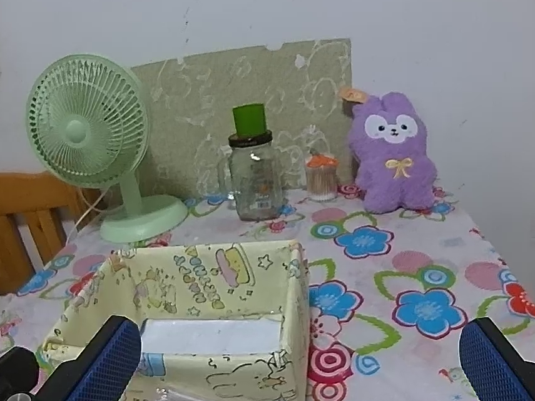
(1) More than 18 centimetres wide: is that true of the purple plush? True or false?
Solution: False
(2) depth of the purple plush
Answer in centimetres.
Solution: 61.3
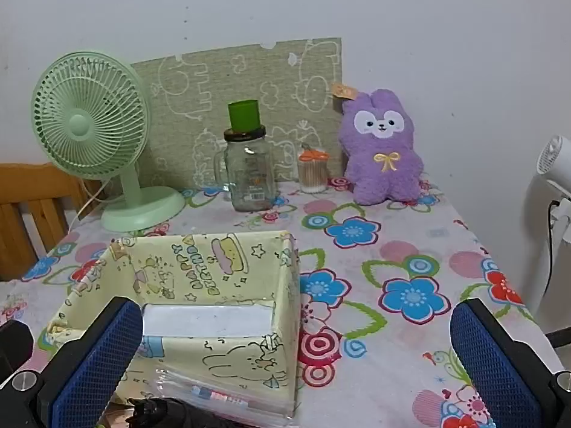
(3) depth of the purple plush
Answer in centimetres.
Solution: 60.5
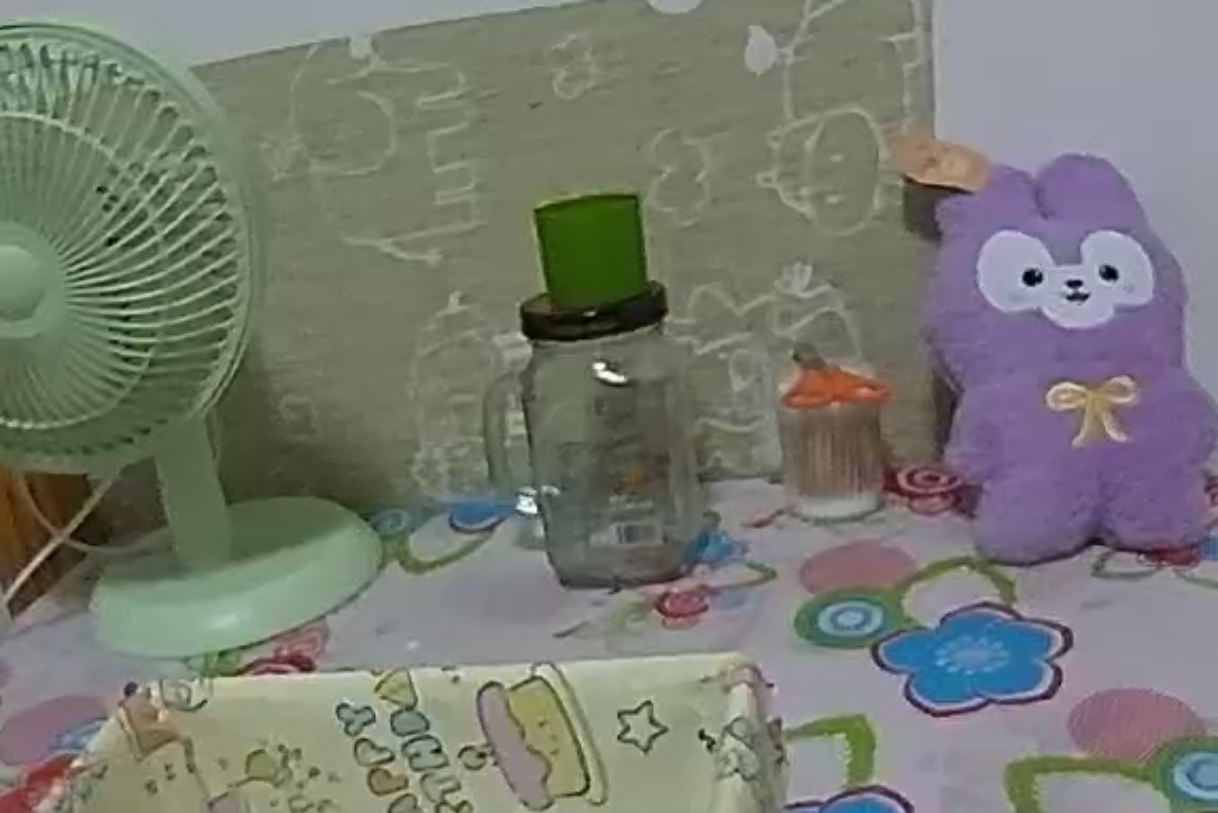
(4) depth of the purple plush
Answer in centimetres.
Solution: 60.5
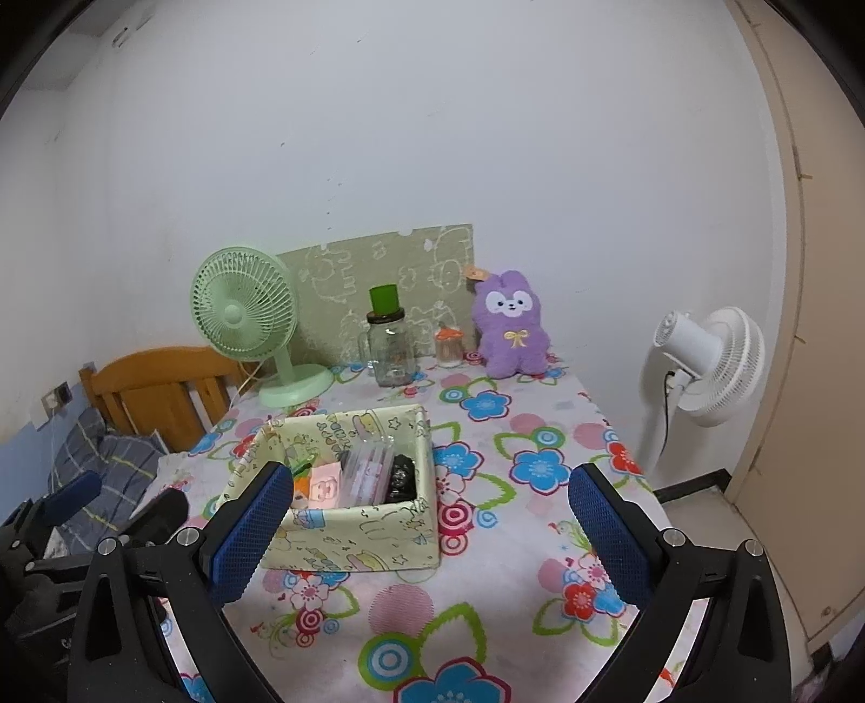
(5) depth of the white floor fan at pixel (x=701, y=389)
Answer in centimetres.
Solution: 54.5
